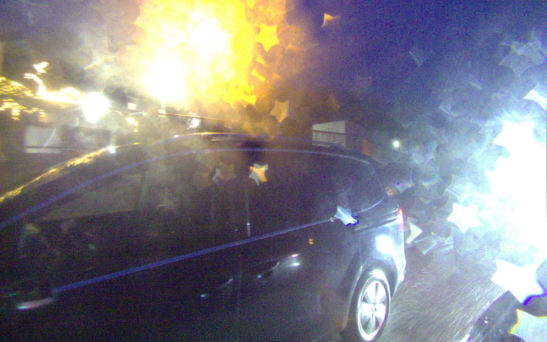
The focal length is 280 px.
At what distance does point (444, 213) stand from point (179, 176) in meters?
10.1

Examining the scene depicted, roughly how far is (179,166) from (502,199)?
713 inches

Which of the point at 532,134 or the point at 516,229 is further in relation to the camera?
the point at 532,134

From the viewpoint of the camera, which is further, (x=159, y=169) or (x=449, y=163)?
(x=449, y=163)

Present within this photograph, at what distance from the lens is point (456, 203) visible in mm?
11418

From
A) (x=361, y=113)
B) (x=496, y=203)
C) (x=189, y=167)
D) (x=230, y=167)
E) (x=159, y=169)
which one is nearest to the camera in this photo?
(x=159, y=169)

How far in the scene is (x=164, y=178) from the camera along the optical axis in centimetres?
159

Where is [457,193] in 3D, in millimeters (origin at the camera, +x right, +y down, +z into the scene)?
(10899, 1462, 16443)

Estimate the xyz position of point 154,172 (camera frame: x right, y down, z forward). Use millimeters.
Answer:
(-584, 25, 1430)

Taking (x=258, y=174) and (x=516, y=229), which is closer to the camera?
(x=258, y=174)

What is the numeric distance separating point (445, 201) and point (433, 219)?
465 centimetres

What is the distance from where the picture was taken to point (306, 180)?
91.4 inches

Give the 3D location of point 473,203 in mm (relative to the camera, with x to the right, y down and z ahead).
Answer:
(8439, 1413, 11717)

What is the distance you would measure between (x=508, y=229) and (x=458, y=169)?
65316 millimetres

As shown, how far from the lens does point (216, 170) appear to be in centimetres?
171

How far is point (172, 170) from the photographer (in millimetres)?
1511

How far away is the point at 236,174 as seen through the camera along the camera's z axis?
170 centimetres

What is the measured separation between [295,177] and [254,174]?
0.42 m

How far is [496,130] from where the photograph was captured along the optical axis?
2772 centimetres

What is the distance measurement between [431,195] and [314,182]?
15459 mm

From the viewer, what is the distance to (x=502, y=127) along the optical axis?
90.5 feet

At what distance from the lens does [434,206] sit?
1059 cm

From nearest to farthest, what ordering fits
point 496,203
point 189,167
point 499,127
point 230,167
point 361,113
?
point 189,167, point 230,167, point 496,203, point 499,127, point 361,113
